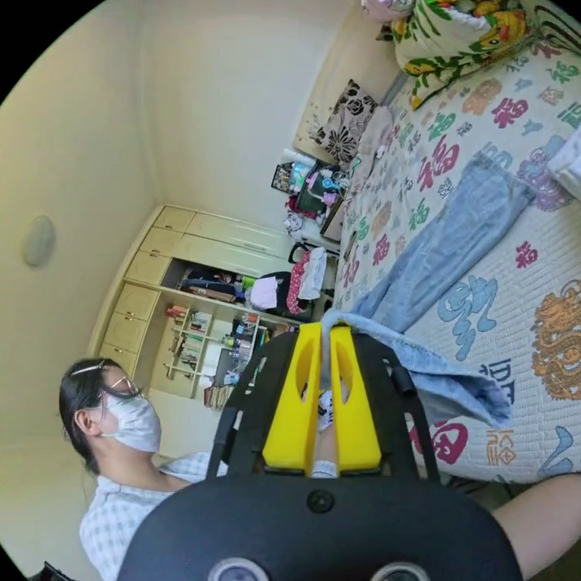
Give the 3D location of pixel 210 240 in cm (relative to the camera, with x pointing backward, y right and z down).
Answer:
(-314.7, -117.1, -73.9)

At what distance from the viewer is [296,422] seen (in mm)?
64

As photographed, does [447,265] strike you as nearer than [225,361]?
Yes

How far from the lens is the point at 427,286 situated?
490 millimetres

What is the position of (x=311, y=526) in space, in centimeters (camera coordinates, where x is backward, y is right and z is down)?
(-3.1, 0.3, 5.2)

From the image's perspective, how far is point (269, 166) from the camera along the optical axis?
8.224 ft

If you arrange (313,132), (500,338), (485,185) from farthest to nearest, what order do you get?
1. (313,132)
2. (485,185)
3. (500,338)

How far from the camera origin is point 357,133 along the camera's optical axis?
1.492 metres

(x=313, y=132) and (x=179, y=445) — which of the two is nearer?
(x=313, y=132)

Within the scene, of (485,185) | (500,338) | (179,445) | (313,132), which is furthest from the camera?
(179,445)

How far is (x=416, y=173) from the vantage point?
715 millimetres

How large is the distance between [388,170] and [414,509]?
53.00 inches

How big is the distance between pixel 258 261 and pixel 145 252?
66.67 inches

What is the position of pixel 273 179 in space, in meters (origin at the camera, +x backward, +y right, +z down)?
(-2.620, -0.241, -1.377)

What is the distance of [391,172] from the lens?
3.266 feet

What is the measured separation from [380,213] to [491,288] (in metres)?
0.777

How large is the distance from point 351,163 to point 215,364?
2.889 m

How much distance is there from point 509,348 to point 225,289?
298.5 centimetres

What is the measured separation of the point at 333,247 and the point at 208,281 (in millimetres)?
1694

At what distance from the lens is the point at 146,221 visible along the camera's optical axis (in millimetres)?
3117

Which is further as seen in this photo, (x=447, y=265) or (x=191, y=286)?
(x=191, y=286)

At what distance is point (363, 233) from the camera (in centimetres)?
113.3

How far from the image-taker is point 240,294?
3.013 m
